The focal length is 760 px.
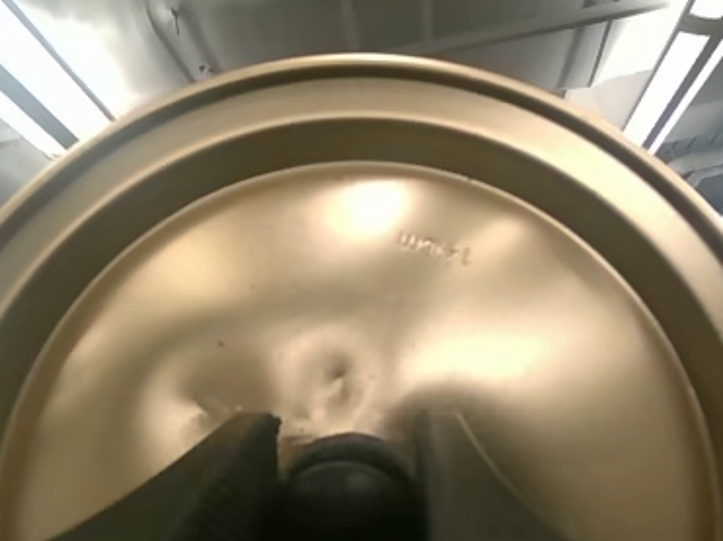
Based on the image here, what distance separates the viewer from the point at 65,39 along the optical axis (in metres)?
2.18

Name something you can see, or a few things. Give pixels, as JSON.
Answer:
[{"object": "lid", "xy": [377, 259]}]

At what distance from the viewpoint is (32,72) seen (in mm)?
1964

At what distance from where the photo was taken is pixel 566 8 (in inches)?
90.57

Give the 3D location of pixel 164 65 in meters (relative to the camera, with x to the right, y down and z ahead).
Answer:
(-0.588, -0.620, 2.326)

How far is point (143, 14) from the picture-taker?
6.926ft

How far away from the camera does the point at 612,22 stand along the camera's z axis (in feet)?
7.90

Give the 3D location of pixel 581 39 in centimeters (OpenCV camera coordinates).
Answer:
(74.6, -78.4, 250.0)

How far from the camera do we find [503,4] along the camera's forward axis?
224.6 cm

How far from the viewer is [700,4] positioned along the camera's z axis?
214.4cm

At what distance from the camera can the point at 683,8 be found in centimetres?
230.8
